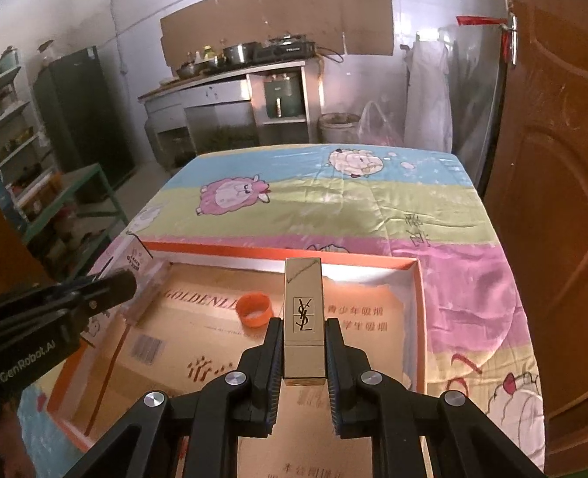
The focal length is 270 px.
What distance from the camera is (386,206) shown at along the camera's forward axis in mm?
320

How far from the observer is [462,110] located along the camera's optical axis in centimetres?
111.9

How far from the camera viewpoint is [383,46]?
4.655ft

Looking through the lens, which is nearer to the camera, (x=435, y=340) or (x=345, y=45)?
(x=435, y=340)

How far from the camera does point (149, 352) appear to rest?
20.2cm

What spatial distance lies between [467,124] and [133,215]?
2195 millimetres

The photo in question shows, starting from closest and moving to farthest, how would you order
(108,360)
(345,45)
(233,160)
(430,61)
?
1. (108,360)
2. (233,160)
3. (430,61)
4. (345,45)

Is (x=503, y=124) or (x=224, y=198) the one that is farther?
(x=503, y=124)

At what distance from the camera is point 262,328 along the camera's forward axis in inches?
8.28

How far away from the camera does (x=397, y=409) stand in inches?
2.34

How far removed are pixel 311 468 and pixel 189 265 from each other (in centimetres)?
23.0

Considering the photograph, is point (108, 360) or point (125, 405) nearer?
point (125, 405)

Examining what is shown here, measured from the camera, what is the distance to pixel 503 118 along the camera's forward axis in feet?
2.125

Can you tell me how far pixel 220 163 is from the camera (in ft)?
1.634

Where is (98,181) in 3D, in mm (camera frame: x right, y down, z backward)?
(-1802, -554, -1972)

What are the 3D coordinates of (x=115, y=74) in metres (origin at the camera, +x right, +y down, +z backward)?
(-1.737, -1.622, -1.820)

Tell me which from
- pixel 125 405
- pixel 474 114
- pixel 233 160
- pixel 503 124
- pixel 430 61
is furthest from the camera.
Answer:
pixel 474 114

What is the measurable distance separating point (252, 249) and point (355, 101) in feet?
6.034

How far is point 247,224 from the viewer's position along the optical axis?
1.074ft

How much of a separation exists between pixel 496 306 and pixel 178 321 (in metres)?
0.296

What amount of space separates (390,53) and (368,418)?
79.13 inches

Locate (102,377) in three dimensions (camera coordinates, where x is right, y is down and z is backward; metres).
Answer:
(-0.188, 0.128, -0.185)
